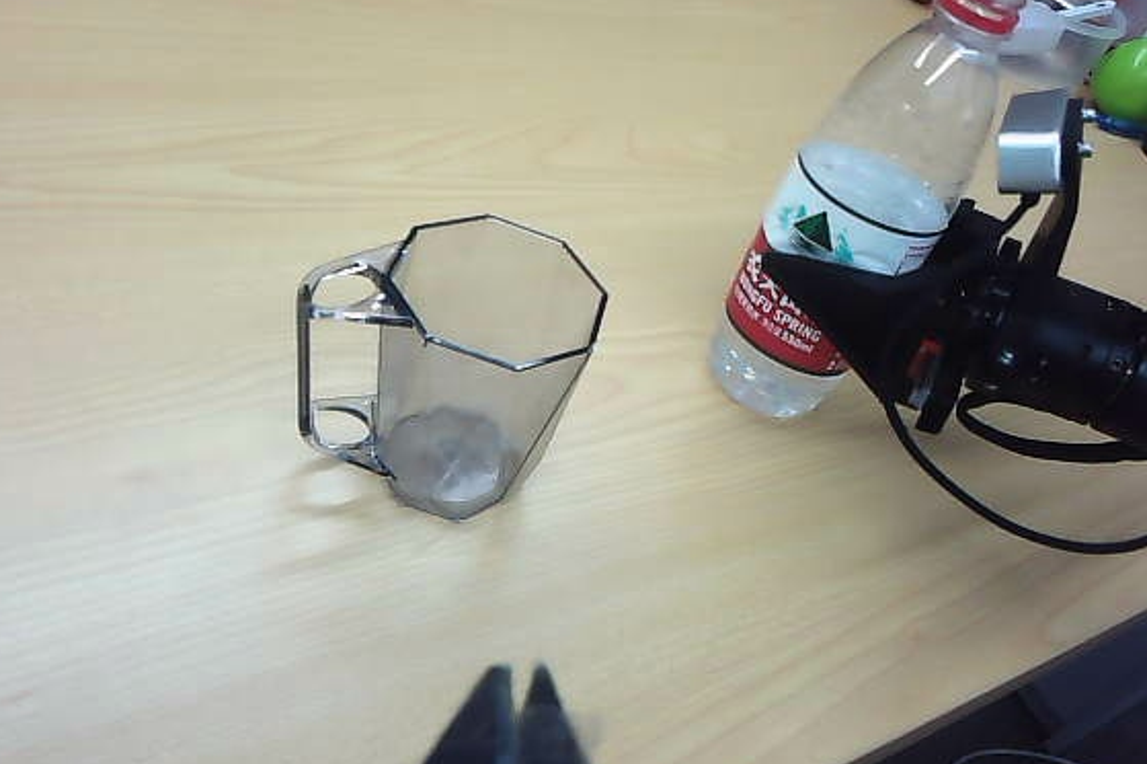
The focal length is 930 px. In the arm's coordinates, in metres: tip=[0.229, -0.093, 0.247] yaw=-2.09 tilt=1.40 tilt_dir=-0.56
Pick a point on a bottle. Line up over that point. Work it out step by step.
Bottle: at (866, 196)
Where the gripper would land: below the picture
Gap right in the picture: about 0.133 m
Gap up in the picture: about 0.283 m
Picture right, in the arm's axes = (cos(yaw), sin(yaw)) = (cos(-2.09), sin(-2.09)) = (-0.496, -0.868)
Picture up, in the arm's axes = (-sin(yaw), cos(yaw)) = (0.868, -0.496)
Move = gap right * picture right + gap up * picture up = 0.133 * (-0.496, -0.868) + 0.283 * (0.868, -0.496) = (0.180, -0.256) m
Target = tip + move = (0.229, -0.093) + (0.180, -0.256) = (0.409, -0.349) m
Length of the move = sqrt(0.180^2 + (-0.256)^2) = 0.313 m
Lined up already (within 0.02 m)? 0.313 >= 0.02, so no
